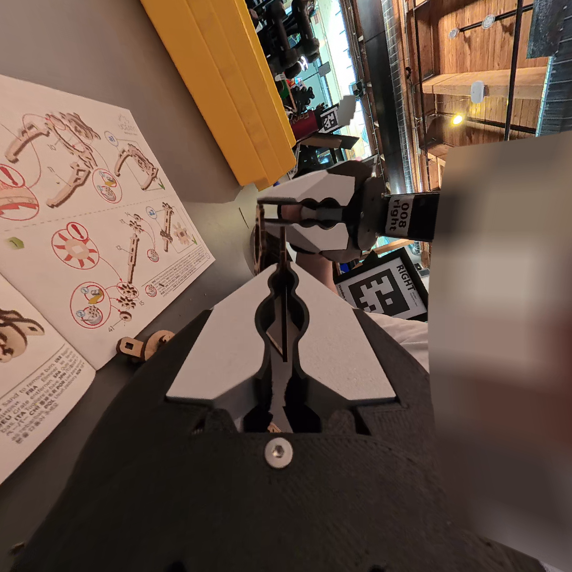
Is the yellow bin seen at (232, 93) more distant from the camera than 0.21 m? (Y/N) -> Y.
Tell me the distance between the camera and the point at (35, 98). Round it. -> It's 0.13 m away.
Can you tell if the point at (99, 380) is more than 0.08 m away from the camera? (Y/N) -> Y.
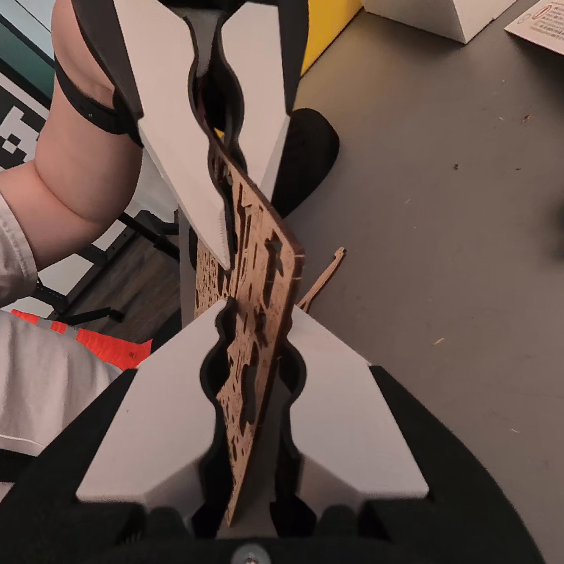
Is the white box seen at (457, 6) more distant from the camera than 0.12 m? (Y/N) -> Y.
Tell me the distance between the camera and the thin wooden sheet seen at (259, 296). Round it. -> It's 0.12 m away.
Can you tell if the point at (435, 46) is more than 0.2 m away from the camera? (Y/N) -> Y.
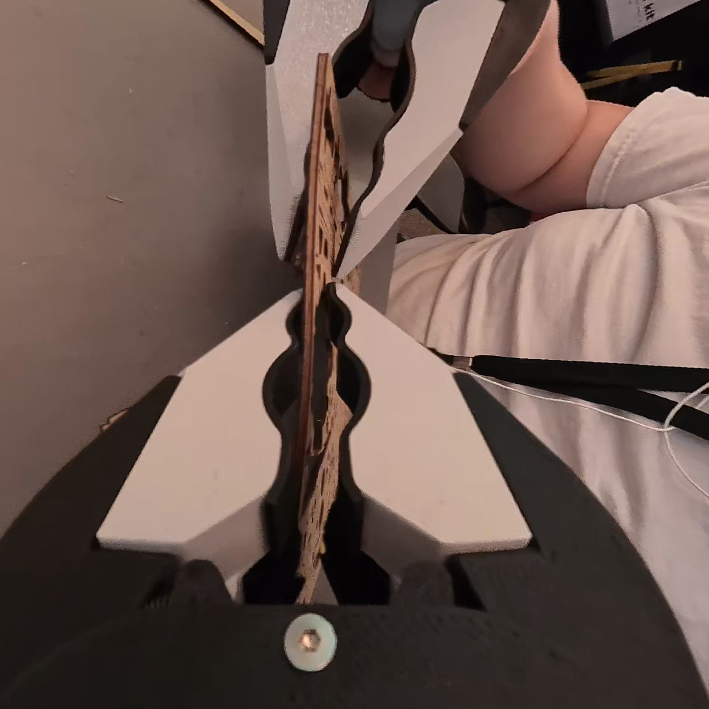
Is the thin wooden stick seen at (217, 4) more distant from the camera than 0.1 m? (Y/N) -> Y.
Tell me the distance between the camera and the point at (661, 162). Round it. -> It's 0.33 m away.
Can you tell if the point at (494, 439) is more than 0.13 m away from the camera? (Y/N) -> N.
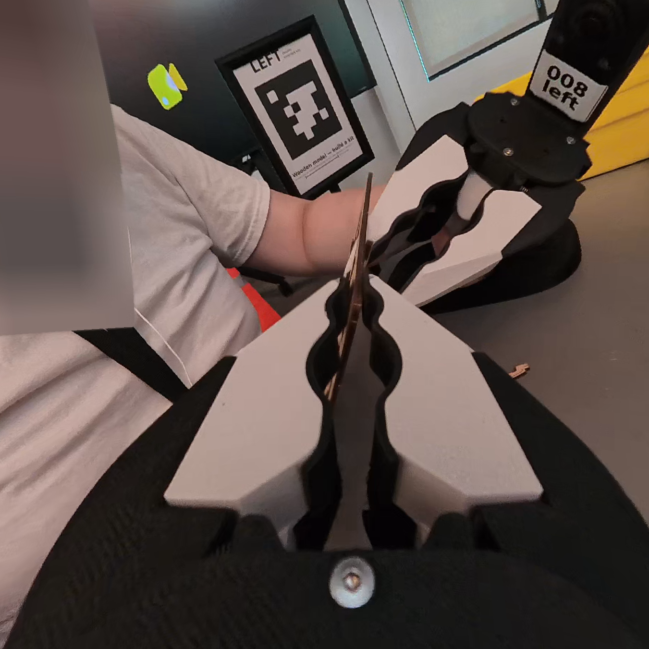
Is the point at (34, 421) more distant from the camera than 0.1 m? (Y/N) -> Y.
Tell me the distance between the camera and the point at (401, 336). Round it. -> It's 0.10 m away.
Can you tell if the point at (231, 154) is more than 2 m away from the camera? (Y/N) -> N.
